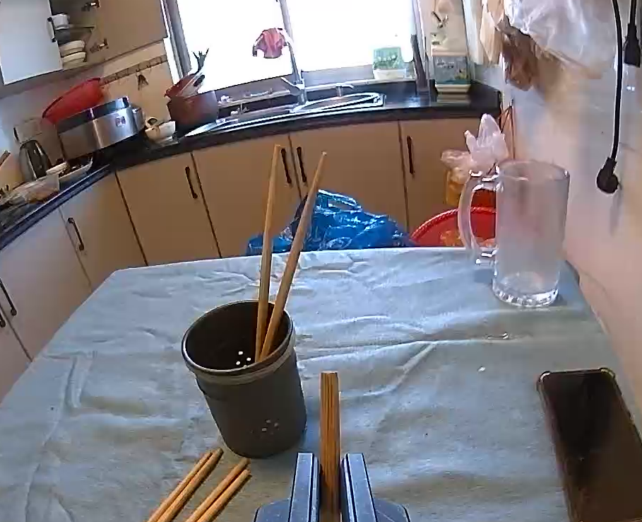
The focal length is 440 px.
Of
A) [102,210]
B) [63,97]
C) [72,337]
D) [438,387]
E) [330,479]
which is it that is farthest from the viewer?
[63,97]

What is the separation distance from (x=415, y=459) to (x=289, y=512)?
243mm

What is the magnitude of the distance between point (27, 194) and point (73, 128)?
345 mm

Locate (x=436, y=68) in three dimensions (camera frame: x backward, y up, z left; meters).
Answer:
(-1.634, 0.813, -0.461)

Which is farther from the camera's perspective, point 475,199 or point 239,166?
point 239,166

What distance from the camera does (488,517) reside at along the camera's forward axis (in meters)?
0.240

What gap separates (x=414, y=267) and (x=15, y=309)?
113.3 centimetres

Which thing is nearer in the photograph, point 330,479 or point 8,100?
point 330,479

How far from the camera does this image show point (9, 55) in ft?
4.029

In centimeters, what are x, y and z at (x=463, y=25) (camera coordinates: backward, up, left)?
(-148.8, 96.6, -54.8)

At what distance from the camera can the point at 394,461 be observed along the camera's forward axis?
0.971 feet

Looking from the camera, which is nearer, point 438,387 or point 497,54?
point 438,387

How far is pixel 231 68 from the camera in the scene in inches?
77.30

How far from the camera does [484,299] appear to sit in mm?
470

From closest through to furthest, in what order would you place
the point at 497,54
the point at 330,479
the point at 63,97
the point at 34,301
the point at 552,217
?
the point at 330,479, the point at 552,217, the point at 497,54, the point at 34,301, the point at 63,97

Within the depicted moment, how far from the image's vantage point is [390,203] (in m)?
1.501

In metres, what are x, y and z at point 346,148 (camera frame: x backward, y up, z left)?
(-1.439, 0.382, -0.084)

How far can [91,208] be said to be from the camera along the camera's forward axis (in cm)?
143.9

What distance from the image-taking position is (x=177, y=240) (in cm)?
170.3

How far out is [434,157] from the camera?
4.595 feet

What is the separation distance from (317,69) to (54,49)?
1.197m

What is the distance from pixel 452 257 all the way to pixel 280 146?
3.401ft

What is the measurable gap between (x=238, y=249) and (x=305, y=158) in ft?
1.500
